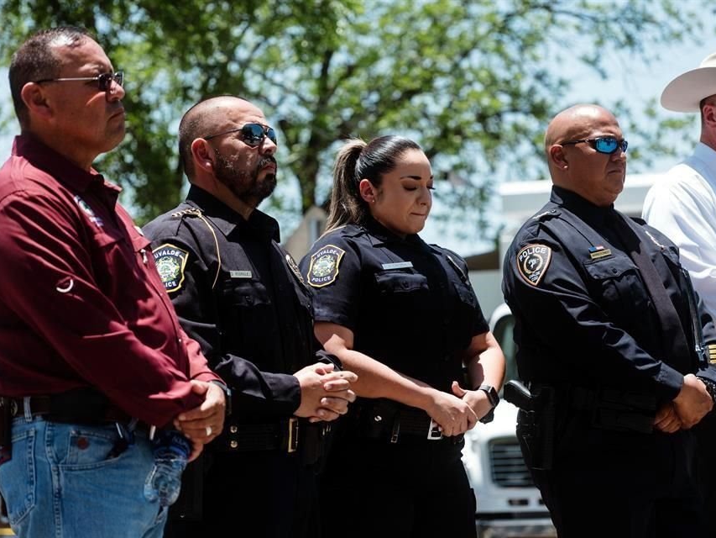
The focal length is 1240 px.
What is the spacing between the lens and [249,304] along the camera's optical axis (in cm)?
426

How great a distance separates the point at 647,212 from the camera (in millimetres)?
5738

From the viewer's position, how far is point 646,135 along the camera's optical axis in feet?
73.8

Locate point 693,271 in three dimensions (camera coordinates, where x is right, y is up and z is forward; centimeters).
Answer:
(143, -1, 529)

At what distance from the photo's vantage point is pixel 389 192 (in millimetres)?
5186

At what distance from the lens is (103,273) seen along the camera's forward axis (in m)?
3.51

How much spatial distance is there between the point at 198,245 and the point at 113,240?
2.48 feet

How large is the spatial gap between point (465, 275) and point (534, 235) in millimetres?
371

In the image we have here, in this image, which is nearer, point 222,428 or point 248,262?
point 222,428

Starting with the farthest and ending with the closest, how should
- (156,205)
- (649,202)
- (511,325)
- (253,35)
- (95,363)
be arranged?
(253,35), (156,205), (511,325), (649,202), (95,363)

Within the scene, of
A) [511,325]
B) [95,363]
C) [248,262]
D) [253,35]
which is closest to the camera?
[95,363]

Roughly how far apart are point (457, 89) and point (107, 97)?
60.4 feet

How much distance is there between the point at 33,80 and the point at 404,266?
1881mm

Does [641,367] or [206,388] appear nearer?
[206,388]

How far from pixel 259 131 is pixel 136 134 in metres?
11.3

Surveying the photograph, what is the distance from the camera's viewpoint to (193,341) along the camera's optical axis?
381 centimetres

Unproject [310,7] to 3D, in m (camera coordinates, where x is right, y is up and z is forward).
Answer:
(-0.56, 3.08, 14.70)

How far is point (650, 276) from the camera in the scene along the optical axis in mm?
4974

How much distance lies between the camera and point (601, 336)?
15.6ft

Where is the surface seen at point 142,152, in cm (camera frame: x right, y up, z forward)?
(-272, 147, 1571)

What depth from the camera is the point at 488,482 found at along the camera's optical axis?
9793 millimetres

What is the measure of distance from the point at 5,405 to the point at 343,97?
60.6 feet

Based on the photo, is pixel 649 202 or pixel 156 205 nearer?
pixel 649 202
